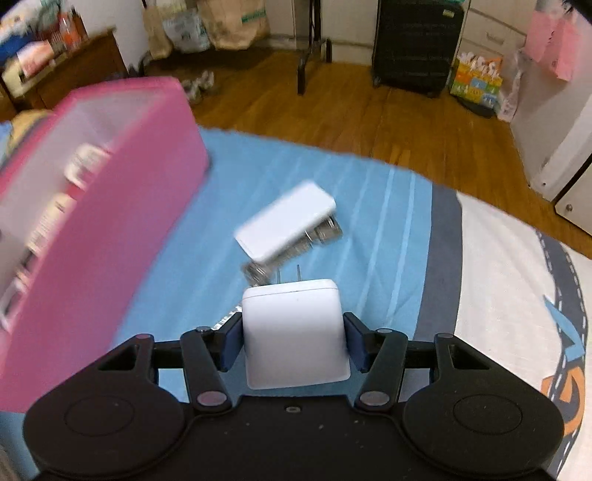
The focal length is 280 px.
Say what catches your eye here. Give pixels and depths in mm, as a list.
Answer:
- pink box (111, 266): 179 mm
- white charger cube (294, 333): 124 mm
- white flat adapter (285, 222): 218 mm

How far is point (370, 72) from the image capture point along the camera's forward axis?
44.27 inches

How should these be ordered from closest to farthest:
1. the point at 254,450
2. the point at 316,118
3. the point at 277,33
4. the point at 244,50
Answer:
the point at 254,450 < the point at 316,118 < the point at 277,33 < the point at 244,50

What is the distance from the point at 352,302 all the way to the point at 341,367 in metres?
0.085

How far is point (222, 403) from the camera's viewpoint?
0.181ft

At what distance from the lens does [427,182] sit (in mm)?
262

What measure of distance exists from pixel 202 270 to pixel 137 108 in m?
0.186

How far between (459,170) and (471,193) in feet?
0.344

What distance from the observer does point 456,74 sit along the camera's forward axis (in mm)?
931

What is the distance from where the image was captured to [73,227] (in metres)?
0.133

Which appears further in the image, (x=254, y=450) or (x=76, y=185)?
(x=76, y=185)

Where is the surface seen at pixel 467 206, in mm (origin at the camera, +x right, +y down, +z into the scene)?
(182, -54, 244)

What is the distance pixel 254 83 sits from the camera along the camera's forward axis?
3.588ft

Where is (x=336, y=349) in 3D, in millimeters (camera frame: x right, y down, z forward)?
(20, 43, 123)

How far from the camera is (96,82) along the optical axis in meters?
0.686

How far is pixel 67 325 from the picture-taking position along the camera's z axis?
14.4 cm

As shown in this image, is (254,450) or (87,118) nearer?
(254,450)

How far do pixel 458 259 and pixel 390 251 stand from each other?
64 mm
